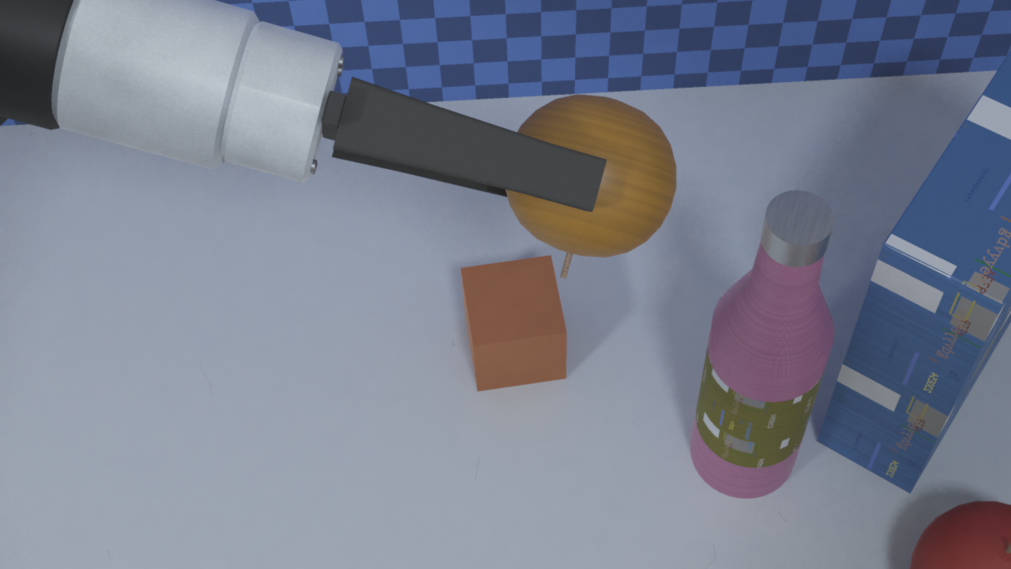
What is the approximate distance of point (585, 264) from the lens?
0.911 m

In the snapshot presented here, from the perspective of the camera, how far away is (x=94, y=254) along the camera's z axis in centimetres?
92.5

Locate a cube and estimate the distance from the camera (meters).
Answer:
(514,322), 0.827 meters

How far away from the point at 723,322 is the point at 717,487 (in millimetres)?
147

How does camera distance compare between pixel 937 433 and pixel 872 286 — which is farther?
pixel 937 433

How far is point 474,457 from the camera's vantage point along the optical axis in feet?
2.759

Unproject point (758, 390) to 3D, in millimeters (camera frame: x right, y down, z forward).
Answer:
(124, 52, 718)

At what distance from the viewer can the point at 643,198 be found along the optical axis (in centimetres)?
54.3

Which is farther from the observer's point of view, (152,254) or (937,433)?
(152,254)

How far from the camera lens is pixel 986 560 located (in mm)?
723

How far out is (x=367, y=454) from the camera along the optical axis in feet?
2.768

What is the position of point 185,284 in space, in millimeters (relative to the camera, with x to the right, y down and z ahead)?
(-200, 0, 911)

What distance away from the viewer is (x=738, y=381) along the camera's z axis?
0.720 metres

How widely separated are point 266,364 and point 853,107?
421 mm

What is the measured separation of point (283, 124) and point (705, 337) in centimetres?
42.6

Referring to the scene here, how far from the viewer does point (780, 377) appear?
70.5 cm

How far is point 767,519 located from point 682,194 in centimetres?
22.7

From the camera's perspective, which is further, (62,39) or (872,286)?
(872,286)
